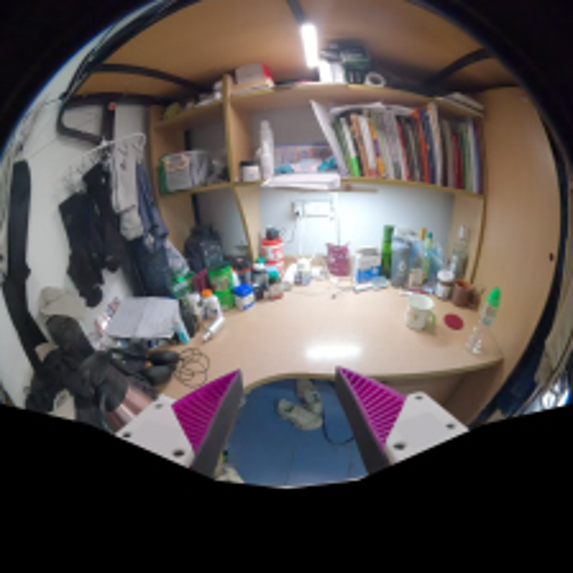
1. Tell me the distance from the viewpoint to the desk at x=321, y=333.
~0.711 m.
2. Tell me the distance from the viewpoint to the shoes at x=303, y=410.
~1.137 m.
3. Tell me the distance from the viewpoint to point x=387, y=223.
~1.049 m.
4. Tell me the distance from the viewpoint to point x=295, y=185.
~0.649 m.
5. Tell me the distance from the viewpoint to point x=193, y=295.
~0.755 m.
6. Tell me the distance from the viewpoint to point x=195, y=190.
~0.769 m.
